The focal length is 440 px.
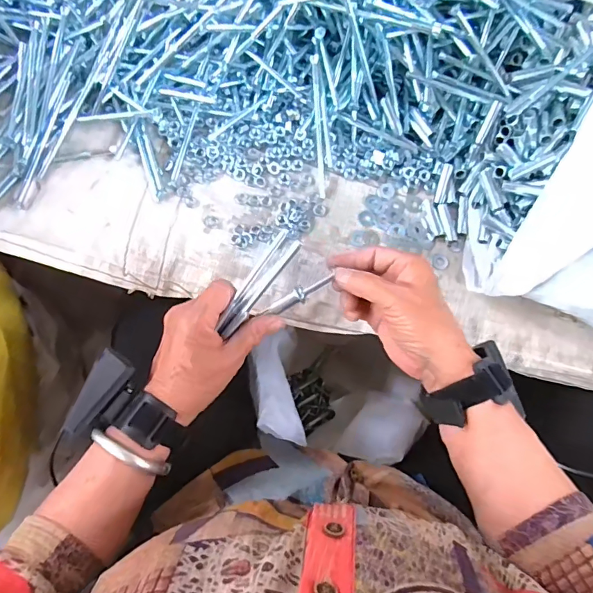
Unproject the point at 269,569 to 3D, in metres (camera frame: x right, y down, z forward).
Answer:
(-0.015, 0.150, 0.244)

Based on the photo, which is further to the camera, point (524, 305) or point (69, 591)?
point (524, 305)

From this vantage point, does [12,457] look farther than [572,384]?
Yes

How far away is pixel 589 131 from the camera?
328 mm

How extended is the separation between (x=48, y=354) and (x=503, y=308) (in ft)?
1.863

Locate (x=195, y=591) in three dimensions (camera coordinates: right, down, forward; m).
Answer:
(-0.055, 0.160, 0.242)

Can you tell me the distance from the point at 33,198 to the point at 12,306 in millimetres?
177

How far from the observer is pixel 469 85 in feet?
1.563

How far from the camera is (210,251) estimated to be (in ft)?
1.517

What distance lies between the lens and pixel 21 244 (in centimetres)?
44.9

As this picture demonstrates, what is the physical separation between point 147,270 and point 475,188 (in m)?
0.355

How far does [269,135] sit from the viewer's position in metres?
0.502

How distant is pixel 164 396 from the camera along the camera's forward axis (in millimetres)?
364

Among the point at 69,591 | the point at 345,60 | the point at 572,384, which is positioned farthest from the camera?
the point at 345,60

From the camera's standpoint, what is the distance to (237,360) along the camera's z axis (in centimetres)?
38.0

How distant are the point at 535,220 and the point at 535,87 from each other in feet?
0.572

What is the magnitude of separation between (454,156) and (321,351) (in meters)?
0.508

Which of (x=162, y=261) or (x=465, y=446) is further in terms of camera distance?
(x=162, y=261)

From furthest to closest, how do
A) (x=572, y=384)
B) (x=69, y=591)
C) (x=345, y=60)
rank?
(x=345, y=60) → (x=572, y=384) → (x=69, y=591)

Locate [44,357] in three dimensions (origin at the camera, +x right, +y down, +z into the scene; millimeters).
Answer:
(-334, 81, 589)

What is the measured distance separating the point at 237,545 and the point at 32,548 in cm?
15.0

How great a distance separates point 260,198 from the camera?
48.9cm

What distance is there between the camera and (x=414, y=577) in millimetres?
249
